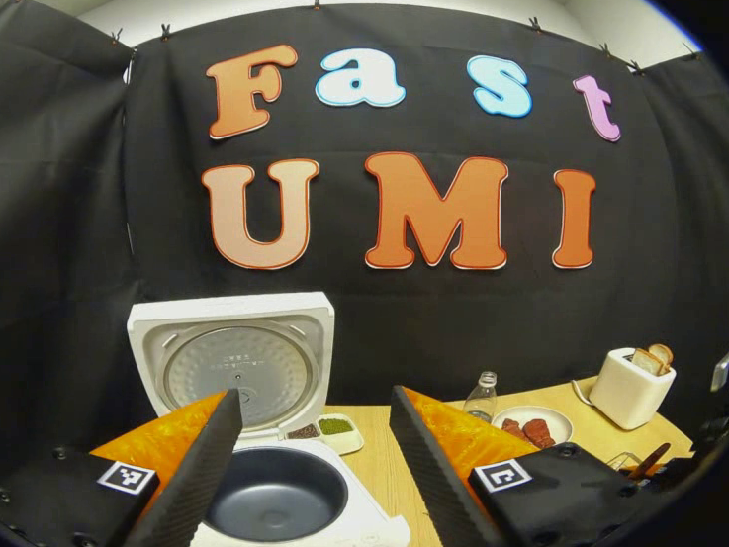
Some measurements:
depth of pixel column 293, row 53 = 27.0 inches.
point-to-point distance pixel column 111, row 256–pixel column 293, row 268 = 21.9 inches.
depth of pixel column 293, row 268 = 30.8 inches.
estimated depth of pixel column 141, row 50 = 25.8 inches.
depth to pixel column 111, row 256 = 27.6 inches.
depth of pixel column 383, row 140 = 28.3 inches.
